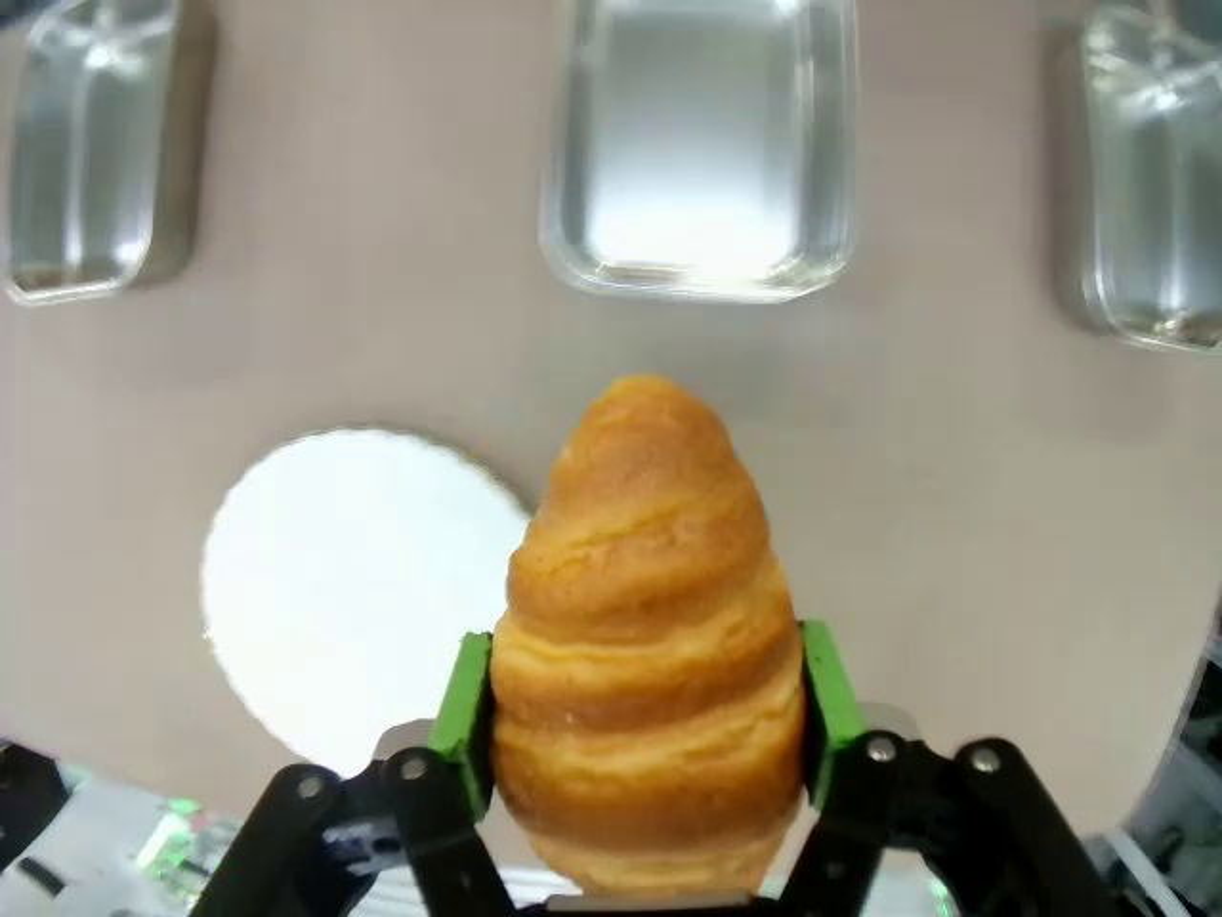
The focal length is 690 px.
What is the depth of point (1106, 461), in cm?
34.2
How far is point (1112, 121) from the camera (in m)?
0.30
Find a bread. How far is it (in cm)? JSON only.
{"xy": [646, 644], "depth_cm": 11.8}
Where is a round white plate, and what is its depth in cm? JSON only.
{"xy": [358, 549], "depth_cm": 35.8}
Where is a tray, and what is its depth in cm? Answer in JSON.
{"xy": [697, 180], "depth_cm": 31.9}
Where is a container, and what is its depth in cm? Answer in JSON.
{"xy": [1142, 253], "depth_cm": 31.4}
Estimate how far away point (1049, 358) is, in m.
0.33
